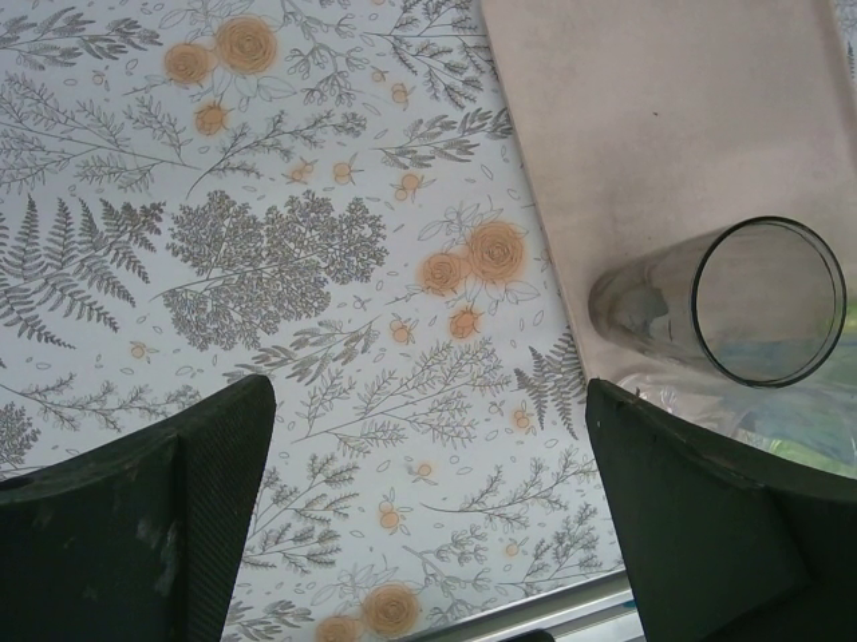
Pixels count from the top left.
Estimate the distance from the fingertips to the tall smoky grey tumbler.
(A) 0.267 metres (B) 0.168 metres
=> A
